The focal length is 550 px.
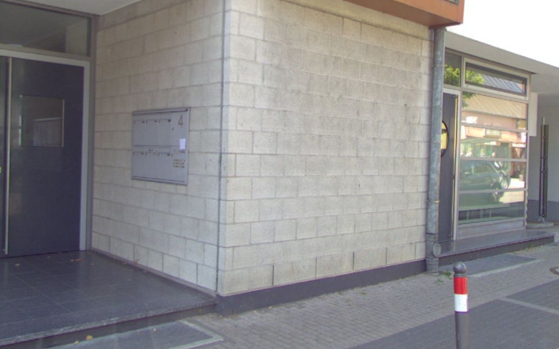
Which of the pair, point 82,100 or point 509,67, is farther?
point 509,67

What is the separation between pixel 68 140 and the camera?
638cm

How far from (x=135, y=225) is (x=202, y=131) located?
5.12 ft

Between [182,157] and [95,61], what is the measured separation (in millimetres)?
2238

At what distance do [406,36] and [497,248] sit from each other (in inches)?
152

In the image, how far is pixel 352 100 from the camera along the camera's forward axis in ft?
19.3

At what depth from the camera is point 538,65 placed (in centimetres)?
1001

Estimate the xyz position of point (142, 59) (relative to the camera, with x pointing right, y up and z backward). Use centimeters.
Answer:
(-149, 120, -581)

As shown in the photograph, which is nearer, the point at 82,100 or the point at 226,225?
the point at 226,225

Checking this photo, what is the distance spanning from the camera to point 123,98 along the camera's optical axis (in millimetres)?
6120

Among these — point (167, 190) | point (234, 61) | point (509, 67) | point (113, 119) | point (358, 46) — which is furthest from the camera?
point (509, 67)

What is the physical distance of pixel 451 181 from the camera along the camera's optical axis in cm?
858

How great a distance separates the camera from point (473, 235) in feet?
29.8

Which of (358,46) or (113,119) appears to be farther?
(113,119)

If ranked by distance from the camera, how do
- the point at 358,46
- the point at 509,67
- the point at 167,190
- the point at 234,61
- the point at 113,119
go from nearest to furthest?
1. the point at 234,61
2. the point at 167,190
3. the point at 358,46
4. the point at 113,119
5. the point at 509,67

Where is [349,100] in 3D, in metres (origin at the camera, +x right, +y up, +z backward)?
(0.73, 0.76, -5.84)

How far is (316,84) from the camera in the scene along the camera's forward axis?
5.50m

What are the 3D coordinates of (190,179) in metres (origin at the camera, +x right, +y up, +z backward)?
(-0.86, -0.05, -5.17)

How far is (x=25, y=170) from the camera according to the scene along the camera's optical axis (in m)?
6.07

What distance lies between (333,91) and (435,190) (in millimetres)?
3332

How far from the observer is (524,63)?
9.80 metres

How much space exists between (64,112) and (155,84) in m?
1.48

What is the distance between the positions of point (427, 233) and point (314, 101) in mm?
2510
